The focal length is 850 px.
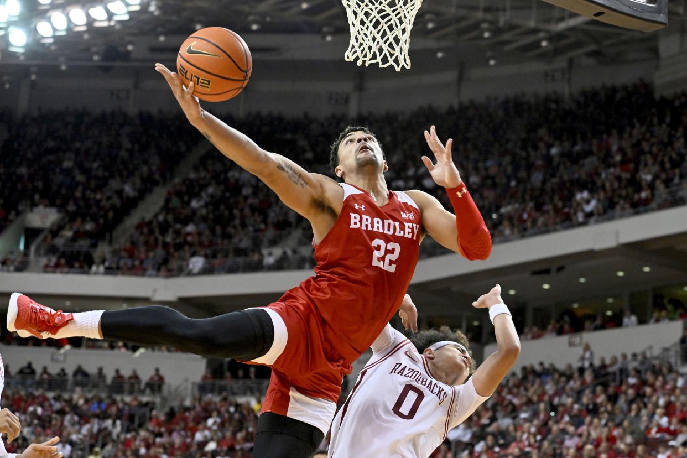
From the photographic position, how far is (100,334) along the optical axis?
13.8 feet

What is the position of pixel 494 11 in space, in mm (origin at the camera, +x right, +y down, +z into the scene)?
(4935, -7100, 27641)

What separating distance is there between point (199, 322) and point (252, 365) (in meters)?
24.5

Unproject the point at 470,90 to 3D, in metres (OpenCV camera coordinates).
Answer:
(4.93, -5.36, 32.94)

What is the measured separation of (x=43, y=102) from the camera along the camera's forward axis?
36531 mm

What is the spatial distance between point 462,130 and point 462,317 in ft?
22.2

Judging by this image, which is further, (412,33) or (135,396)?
(412,33)

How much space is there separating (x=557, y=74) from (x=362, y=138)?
1076 inches

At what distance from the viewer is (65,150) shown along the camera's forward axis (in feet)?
111

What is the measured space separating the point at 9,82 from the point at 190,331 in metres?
35.3

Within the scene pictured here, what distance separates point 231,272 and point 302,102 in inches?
416

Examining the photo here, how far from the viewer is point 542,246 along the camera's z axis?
22.5 m

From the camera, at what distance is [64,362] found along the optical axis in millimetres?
28609

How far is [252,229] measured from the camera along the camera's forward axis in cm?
2889

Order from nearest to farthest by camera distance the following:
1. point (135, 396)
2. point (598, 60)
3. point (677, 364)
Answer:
point (677, 364)
point (135, 396)
point (598, 60)

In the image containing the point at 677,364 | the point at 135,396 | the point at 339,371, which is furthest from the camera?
the point at 135,396

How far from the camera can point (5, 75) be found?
35.0 meters

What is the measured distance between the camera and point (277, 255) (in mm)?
27406

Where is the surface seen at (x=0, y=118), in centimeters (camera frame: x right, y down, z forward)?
(-1433, -463, 3538)

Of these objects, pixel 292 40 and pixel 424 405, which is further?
pixel 292 40

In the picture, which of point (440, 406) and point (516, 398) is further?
point (516, 398)

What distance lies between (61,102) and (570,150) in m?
22.0

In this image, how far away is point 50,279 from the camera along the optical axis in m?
28.1
